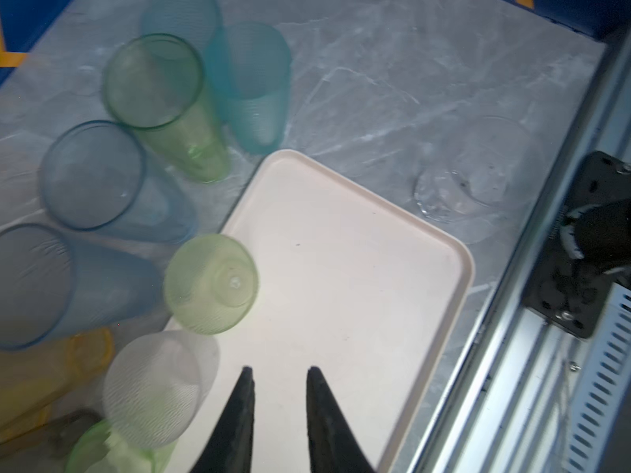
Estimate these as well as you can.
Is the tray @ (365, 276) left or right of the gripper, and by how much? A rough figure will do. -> 10 centimeters to the right
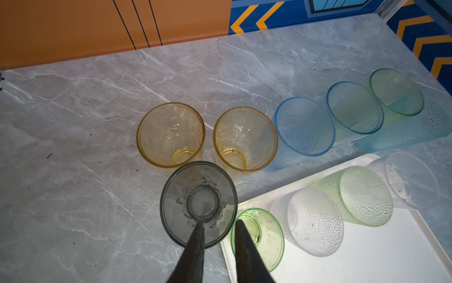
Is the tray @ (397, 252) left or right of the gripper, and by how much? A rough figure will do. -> 33 centimeters to the right
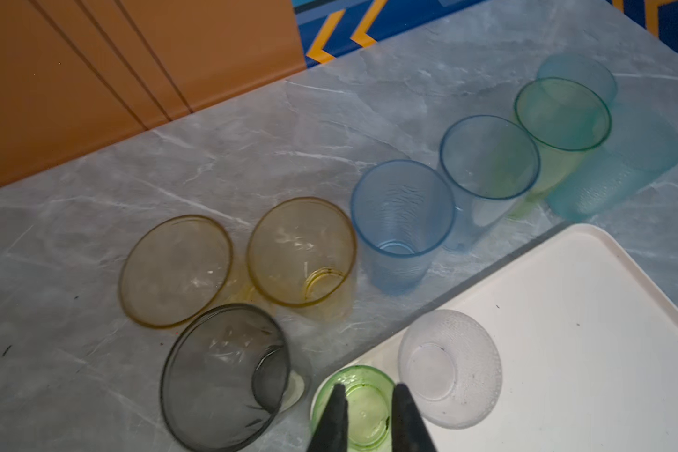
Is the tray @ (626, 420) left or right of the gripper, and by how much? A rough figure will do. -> 25 centimeters to the right
